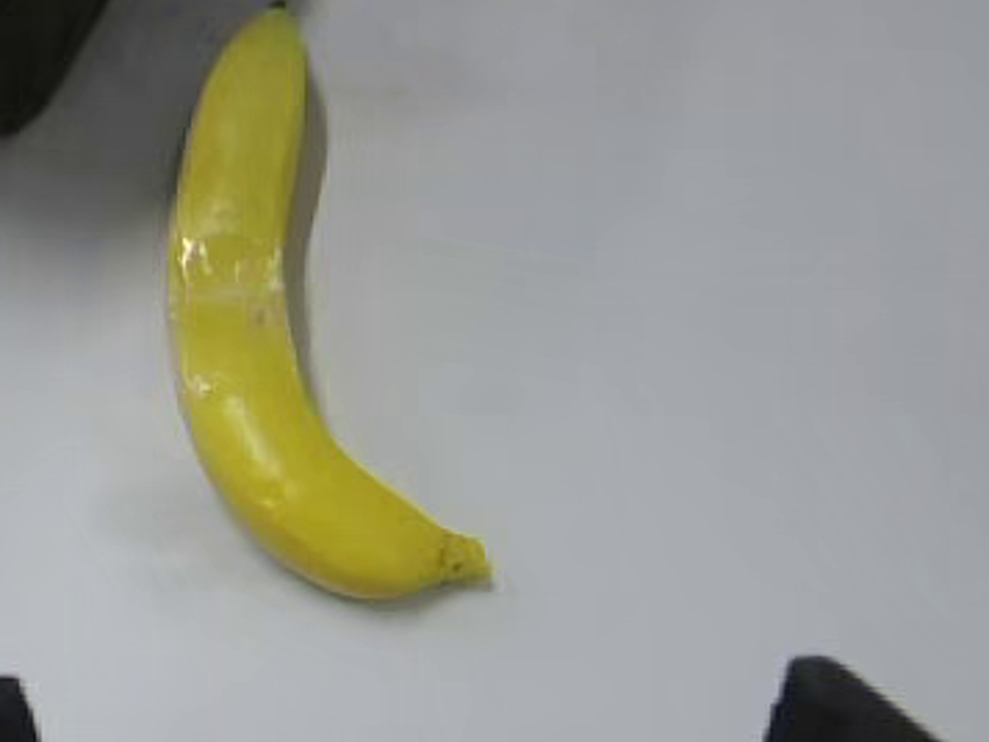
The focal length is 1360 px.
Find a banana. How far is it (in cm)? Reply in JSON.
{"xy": [317, 508], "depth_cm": 35.2}
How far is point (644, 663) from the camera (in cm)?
37.0
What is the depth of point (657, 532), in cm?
38.1
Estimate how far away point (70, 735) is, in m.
0.359
